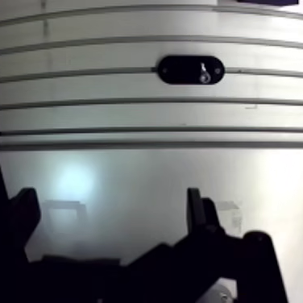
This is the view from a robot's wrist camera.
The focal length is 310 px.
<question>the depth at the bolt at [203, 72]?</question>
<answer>The bolt at [203, 72] sits about 0.446 m away.</answer>
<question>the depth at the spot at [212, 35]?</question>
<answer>The spot at [212, 35] sits about 0.453 m away.</answer>
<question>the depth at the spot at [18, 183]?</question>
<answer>The spot at [18, 183] sits about 0.557 m away.</answer>
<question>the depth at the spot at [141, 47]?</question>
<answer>The spot at [141, 47] sits about 0.465 m away.</answer>
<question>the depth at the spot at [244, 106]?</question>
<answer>The spot at [244, 106] sits about 0.495 m away.</answer>
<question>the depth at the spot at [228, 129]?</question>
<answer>The spot at [228, 129] sits about 0.516 m away.</answer>
